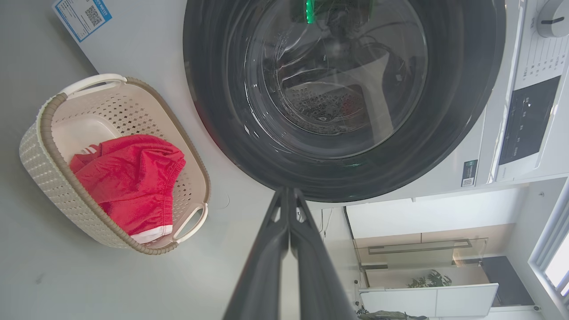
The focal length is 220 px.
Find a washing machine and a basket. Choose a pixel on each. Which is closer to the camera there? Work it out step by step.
Washing machine: pixel (356, 100), depth ≈ 39.2 cm
Basket: pixel (90, 116), depth ≈ 35.3 cm
Depths: 35.3 < 39.2
Closer: basket
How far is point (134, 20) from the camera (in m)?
0.329
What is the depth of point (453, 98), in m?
0.301
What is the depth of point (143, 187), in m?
0.333
